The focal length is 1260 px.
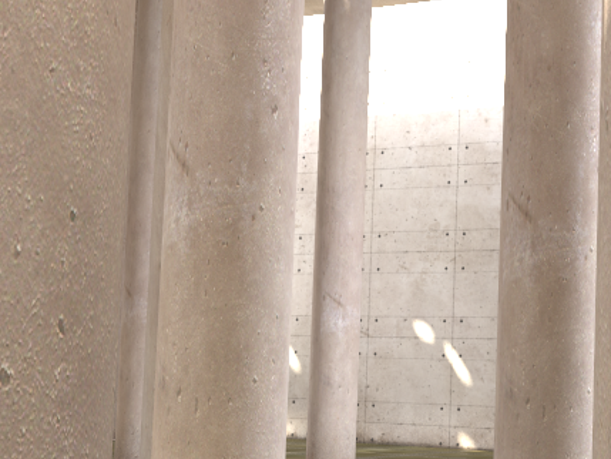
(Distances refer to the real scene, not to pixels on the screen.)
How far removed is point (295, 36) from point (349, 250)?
1271cm

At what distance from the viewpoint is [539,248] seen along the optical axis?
887 centimetres

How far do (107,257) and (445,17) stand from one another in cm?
2925

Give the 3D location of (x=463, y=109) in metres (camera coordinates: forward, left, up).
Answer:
(30.79, -3.87, 2.94)

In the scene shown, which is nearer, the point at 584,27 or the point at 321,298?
the point at 584,27

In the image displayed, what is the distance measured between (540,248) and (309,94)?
2467 cm

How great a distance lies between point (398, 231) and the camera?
31.3 m

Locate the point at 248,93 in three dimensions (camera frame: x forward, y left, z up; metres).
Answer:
(7.49, 0.33, 0.80)

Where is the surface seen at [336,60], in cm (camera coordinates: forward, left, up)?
(2070, -52, 274)

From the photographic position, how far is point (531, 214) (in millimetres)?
8924

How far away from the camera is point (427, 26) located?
31607 millimetres

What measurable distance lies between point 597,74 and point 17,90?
6.76 m

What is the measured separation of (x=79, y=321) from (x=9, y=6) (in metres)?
0.73

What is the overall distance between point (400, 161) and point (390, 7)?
4.08m

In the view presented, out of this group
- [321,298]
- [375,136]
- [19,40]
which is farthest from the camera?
[375,136]

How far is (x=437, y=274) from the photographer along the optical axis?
100 ft

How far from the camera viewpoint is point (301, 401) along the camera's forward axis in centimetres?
3220

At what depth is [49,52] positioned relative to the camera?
297 centimetres

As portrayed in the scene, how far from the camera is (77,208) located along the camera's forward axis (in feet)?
9.86

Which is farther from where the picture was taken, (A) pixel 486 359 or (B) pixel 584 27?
(A) pixel 486 359

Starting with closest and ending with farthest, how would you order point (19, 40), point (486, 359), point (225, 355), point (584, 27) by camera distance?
point (19, 40) → point (225, 355) → point (584, 27) → point (486, 359)

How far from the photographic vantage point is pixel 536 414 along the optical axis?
873 cm

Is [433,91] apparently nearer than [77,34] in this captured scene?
No
